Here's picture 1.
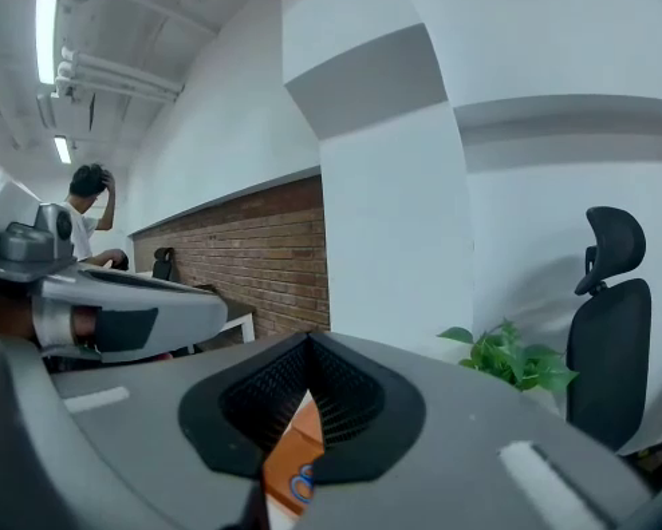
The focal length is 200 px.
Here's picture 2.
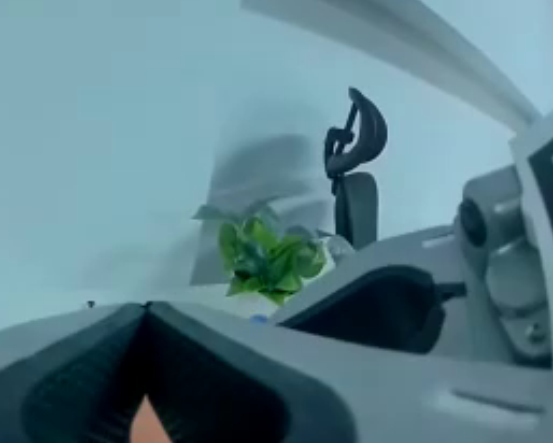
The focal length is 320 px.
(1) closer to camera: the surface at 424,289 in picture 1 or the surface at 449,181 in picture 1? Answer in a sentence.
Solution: The surface at 449,181 in picture 1 is closer to the camera.
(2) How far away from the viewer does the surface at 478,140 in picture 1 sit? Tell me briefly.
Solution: 19.8 inches, roughly.
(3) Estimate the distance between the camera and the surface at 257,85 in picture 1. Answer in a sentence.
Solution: The depth is 30.0 inches.
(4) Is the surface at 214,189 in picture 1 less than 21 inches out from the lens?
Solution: Nope.
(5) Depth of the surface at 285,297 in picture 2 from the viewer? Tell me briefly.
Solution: 18.8 inches from the camera.
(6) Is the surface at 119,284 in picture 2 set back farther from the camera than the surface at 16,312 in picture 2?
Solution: Yep.
